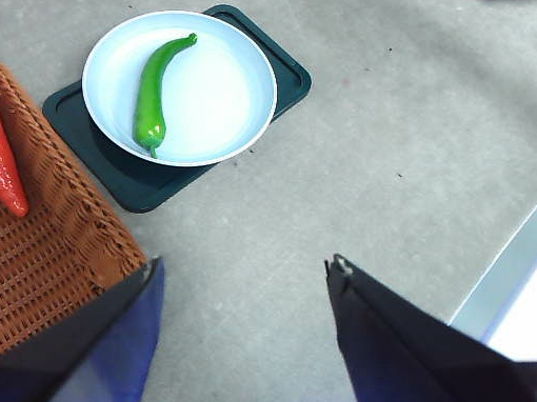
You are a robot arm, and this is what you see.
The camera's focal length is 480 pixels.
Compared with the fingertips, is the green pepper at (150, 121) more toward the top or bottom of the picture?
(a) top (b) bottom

a

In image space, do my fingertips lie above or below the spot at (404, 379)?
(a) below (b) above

b

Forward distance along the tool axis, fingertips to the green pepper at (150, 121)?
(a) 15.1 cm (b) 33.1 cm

b

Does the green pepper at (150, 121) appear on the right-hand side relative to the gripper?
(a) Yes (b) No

b

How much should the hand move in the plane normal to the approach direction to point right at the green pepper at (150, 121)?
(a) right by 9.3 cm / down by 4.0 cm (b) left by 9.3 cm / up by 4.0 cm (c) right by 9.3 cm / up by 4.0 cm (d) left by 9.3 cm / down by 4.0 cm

d

